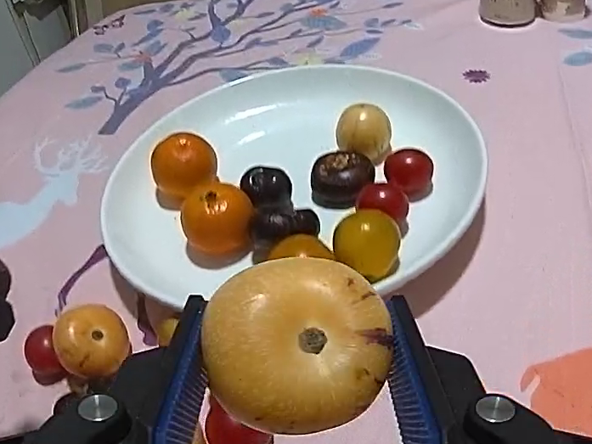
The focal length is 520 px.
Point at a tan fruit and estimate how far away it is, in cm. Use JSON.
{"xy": [90, 339], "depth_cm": 25.5}
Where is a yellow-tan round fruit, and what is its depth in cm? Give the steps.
Position in the image: (296, 345)
Endpoints: (201, 349), (389, 344)
Apparent span = √((389 − 201)² + (349 − 344)²) = 188 px
Physical span ≈ 3.9 cm
Distance from the camera = focal length × physical span ÷ apparent span = 520 × 3.9 ÷ 188 = 10.8 cm
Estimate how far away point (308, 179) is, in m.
0.37
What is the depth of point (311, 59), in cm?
54.7
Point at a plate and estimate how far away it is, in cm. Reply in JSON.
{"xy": [432, 118], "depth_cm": 37.5}
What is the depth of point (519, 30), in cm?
53.0
